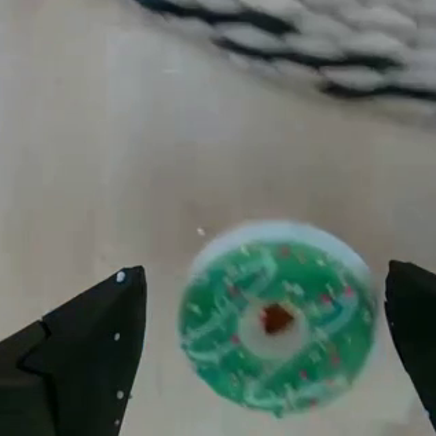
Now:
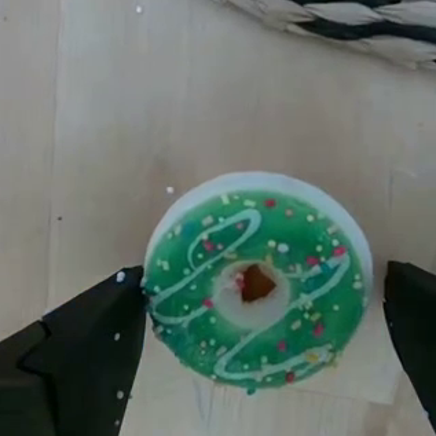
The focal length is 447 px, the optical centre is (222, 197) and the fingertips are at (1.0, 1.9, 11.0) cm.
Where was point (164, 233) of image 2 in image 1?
[194, 279]
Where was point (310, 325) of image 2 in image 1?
[327, 356]
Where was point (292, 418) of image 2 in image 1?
out of view
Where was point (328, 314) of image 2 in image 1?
[342, 345]
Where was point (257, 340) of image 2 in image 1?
[281, 370]
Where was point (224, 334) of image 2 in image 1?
[251, 365]
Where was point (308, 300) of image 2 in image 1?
[324, 334]
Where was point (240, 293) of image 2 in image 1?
[263, 329]
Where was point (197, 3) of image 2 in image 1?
[224, 70]
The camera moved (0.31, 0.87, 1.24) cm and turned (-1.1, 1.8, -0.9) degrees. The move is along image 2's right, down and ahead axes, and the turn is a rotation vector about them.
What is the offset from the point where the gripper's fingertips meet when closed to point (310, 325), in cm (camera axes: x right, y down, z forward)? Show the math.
Match in image 1: (327, 356)
Lens distortion: small
With the camera's turn undone = (327, 356) rotated by (1.1, -1.8, 0.9) degrees = (309, 347)
Parallax in y = 347 - 325 = 22 px
Pixels from centre = 347 - 197 = 150 px
Depth = (focal length · move down - pixels from centre · move ahead) / parallax = (447 · 0.87 - 150 · 1.24) / 22 = (388.89 - 186) / 22 = 202.89 / 22 = 9.2 cm
Right of the camera = (x - centre x) · depth / focal length = (310 - 222) · 9.2 / 447 = 1.8 cm
Down from the camera = (y - centre y) · depth / focal length = (325 - 197) · 9.2 / 447 = 2.6 cm
From the fingertips = (right, down, depth) - fingertips = (1.8, 2.6, 9.2) - (1.0, 1.9, 11.0) = (0.8, 0.7, -1.8) cm
Between the fingers? yes
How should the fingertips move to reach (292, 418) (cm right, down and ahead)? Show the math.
Match in image 1: out of view, so can't triangulate
Depth ≈ 11.7 cm
Right of the camera = (x - centre x) · depth / focal length = (292 - 222) · 11.7 / 447 = 1.8 cm
Down from the camera = (y - centre y) · depth / focal length = (418 - 197) · 11.7 / 447 = 5.8 cm
From the fingertips = (right, down, depth) - fingertips = (1.8, 5.8, 11.7) - (1.0, 1.9, 11.0) = (0.8, 3.9, 0.7) cm
Between the fingers? no
